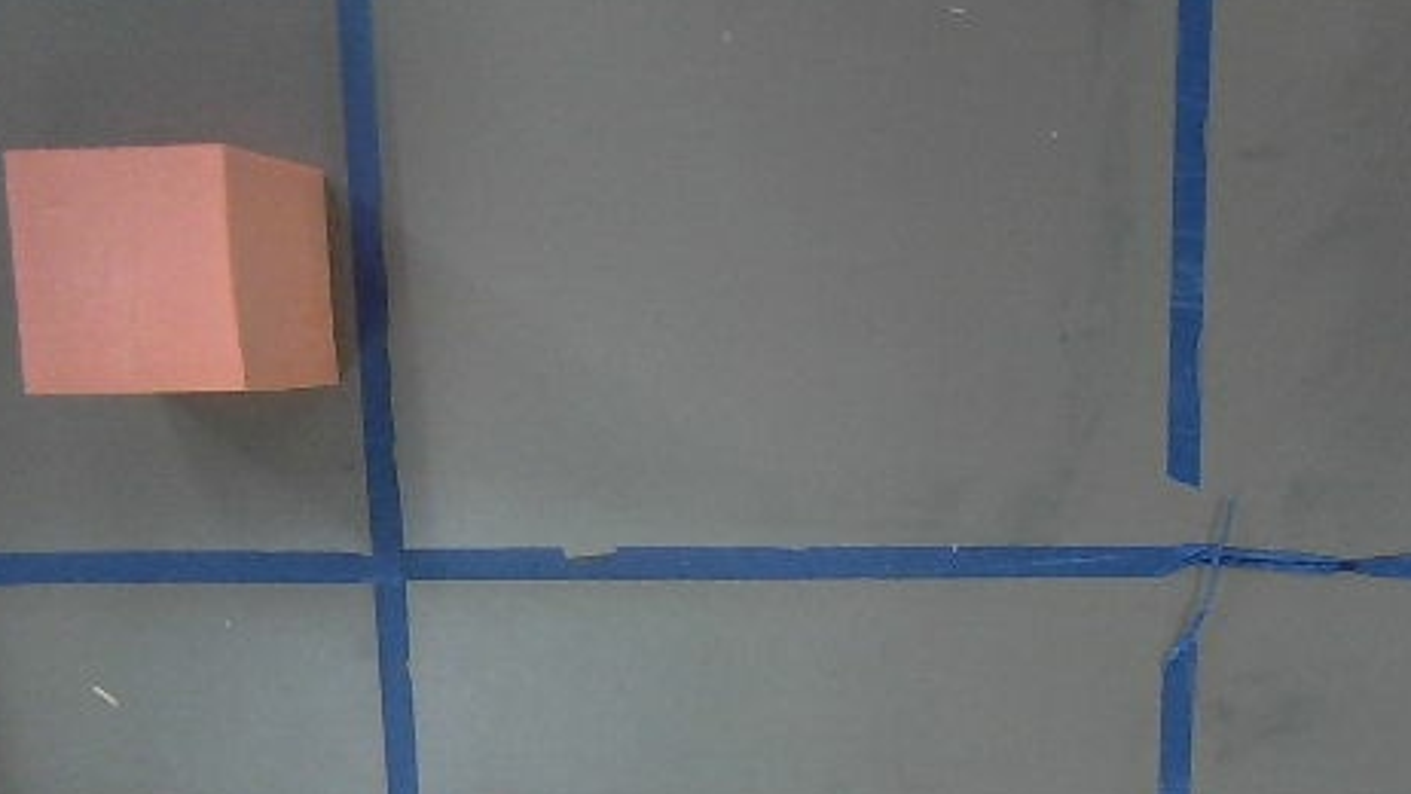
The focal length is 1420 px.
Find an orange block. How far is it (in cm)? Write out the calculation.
Position in the image: (169, 267)
Opposite edges: (169, 144), (175, 392)
Span in the image = √((175 − 169)² + (392 − 144)²) = 248 px
Real span ≈ 6.3 cm
Depth = focal length × real span / span in the image = 1420 × 6.3 / 248 = 36.1 cm
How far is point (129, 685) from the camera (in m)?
0.45
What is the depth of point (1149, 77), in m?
0.41
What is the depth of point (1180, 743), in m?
0.45
